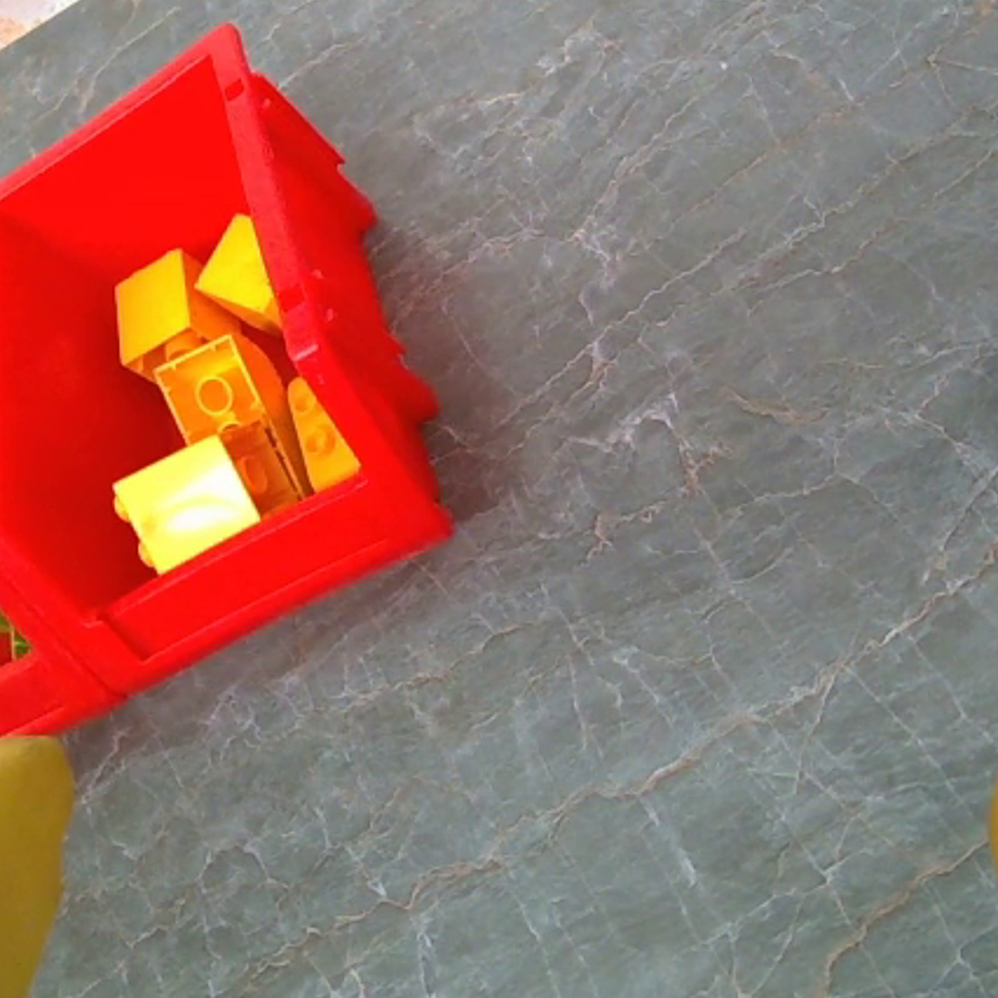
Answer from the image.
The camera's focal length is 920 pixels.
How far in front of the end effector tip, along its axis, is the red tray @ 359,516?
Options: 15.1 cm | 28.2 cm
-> 15.1 cm
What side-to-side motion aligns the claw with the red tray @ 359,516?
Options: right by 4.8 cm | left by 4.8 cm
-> left by 4.8 cm
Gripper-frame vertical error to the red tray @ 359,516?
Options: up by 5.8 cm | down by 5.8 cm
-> down by 5.8 cm
